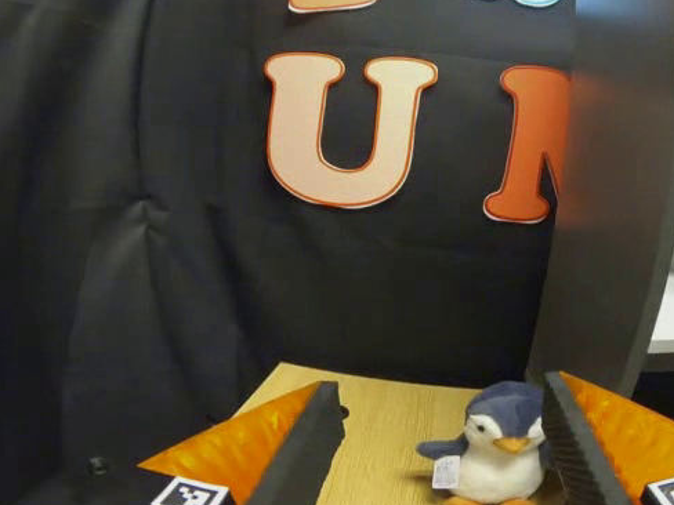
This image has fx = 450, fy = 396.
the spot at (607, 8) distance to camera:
368 millimetres
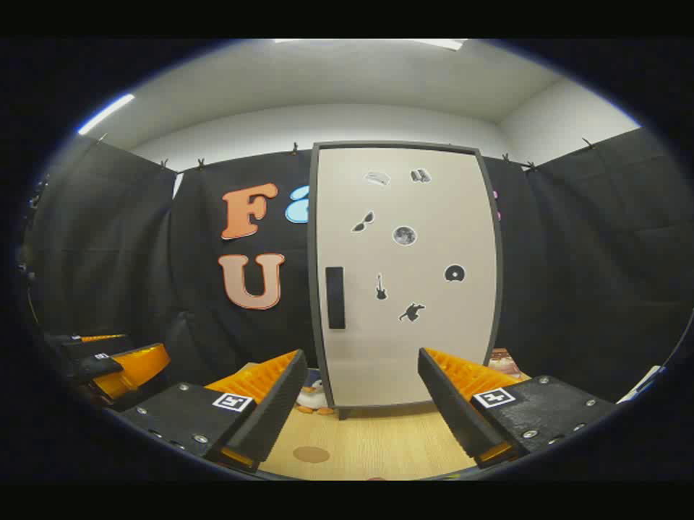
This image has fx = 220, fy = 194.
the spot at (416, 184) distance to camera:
426 millimetres
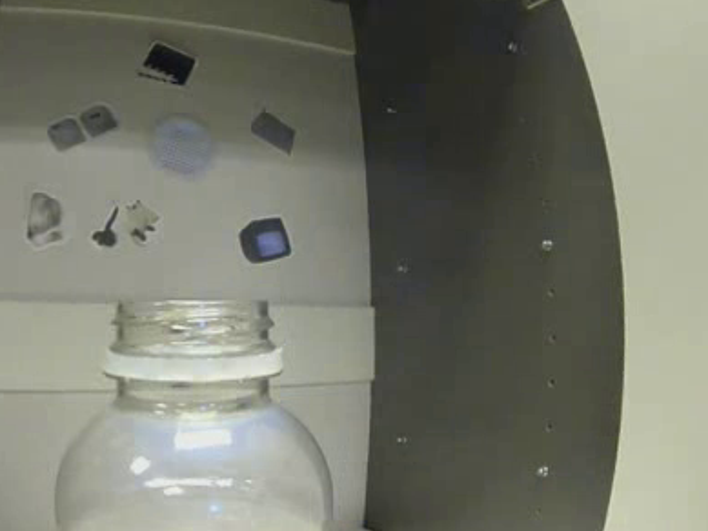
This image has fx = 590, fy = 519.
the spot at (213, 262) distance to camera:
478 millimetres
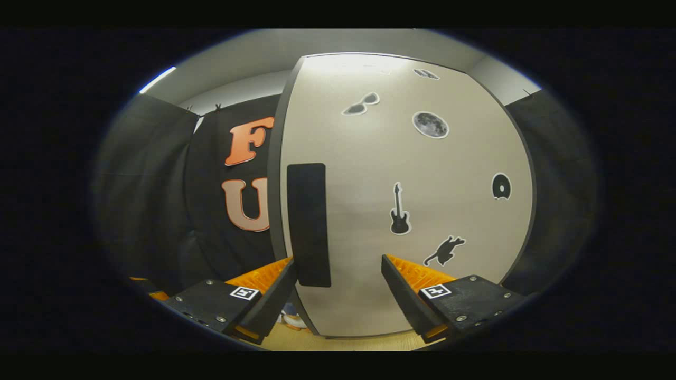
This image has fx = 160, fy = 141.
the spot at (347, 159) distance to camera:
159 millimetres
